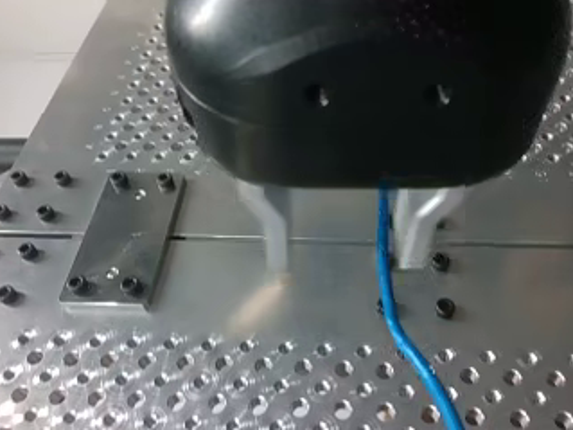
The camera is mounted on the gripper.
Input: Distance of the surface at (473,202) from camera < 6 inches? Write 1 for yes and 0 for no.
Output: 0
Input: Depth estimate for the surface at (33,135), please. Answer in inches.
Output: 16.0
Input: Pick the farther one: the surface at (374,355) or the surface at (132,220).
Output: surface at (132,220)
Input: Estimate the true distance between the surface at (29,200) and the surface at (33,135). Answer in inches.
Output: 2.6
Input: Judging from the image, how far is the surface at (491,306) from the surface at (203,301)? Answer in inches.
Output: 6.1
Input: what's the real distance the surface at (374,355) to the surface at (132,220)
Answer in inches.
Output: 6.6
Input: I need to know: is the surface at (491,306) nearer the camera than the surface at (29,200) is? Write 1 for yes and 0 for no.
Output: 1
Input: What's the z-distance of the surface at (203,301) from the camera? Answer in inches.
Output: 11.9
